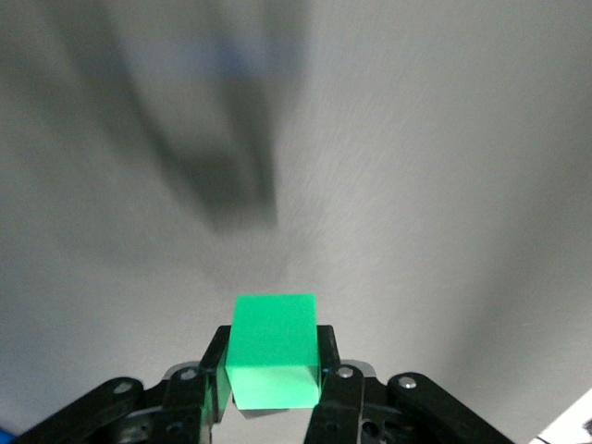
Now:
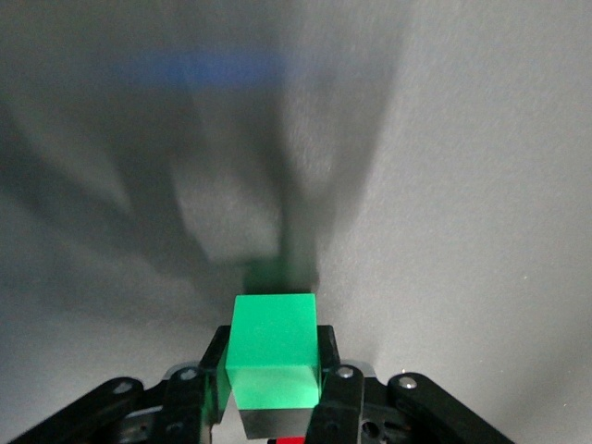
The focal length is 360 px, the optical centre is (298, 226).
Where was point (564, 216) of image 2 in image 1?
[413, 296]
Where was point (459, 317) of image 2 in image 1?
[372, 351]
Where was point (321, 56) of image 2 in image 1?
[244, 257]
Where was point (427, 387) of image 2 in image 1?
on the gripper
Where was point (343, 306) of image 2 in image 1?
hidden
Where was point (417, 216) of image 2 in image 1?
[322, 308]
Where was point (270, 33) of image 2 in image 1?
[216, 253]
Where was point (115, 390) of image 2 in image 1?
on the gripper
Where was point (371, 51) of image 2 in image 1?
[269, 251]
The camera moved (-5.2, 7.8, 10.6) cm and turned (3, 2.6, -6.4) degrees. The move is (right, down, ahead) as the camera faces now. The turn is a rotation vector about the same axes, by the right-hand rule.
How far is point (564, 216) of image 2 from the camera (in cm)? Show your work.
Match in image 1: (413, 296)
Lens distortion: small
Without the rotation = (413, 296) rotated by (-3, -2.6, 6.4) degrees = (387, 326)
Parallax in x = 387 - 564 = -177 px
Pixels from centre = 387 - 298 = 89 px
Depth = (focal length × move right - pixels from centre × move ahead) / parallax = (360 × (-5.2) - 89 × 10.6) / (-177) = (-1872 - 943.4) / (-177) = -2815.4 / (-177) = 15.9 cm
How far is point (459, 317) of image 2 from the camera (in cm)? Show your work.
Match in image 1: (372, 351)
Lens distortion: small
Without the rotation = (372, 351) rotated by (-3, -2.6, 6.4) degrees = (341, 378)
Parallax in x = 341 - 459 = -118 px
Pixels from centre = 341 - 298 = 43 px
Depth = (focal length × move right - pixels from centre × move ahead) / parallax = (360 × (-5.2) - 43 × 10.6) / (-118) = (-1872 - 455.8) / (-118) = -2327.8 / (-118) = 19.7 cm
